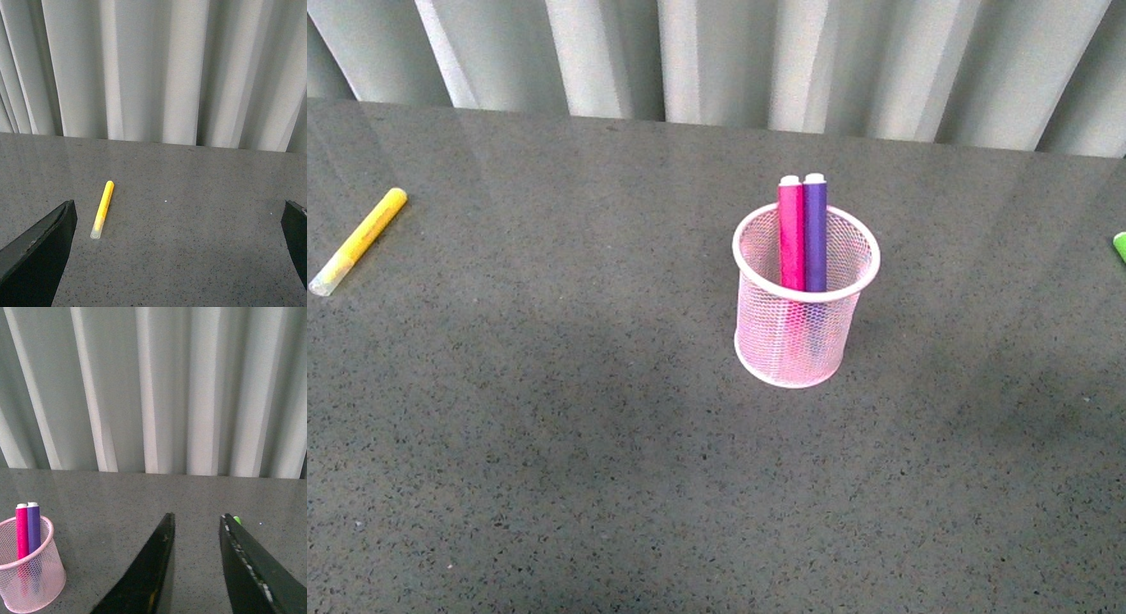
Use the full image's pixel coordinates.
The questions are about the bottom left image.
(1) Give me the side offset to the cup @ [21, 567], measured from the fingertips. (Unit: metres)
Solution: That's 0.18m left.
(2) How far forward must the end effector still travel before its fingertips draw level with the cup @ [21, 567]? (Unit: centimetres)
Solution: It's 12cm.
